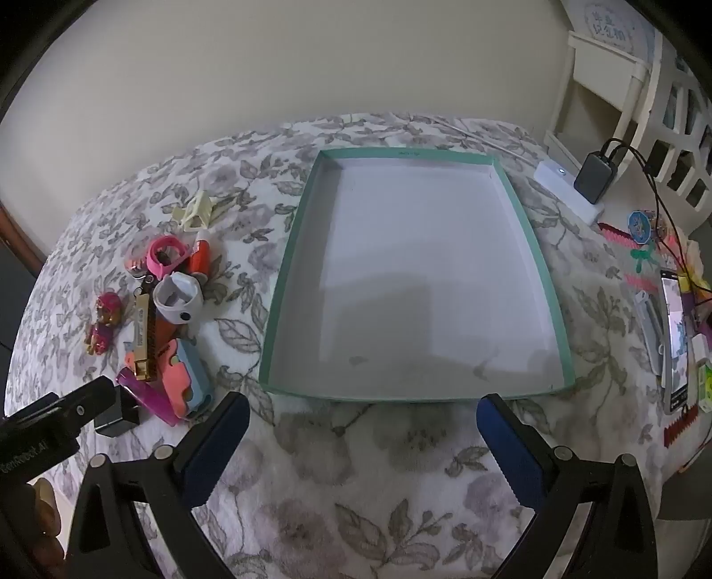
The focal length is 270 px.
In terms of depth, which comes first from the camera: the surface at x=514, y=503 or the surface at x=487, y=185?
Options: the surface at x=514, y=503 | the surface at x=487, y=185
the surface at x=514, y=503
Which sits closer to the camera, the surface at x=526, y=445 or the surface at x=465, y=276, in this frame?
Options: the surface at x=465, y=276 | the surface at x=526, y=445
the surface at x=526, y=445
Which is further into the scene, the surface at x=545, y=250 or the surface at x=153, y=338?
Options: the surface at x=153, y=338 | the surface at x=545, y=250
the surface at x=545, y=250
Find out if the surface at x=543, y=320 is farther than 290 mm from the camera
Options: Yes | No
No
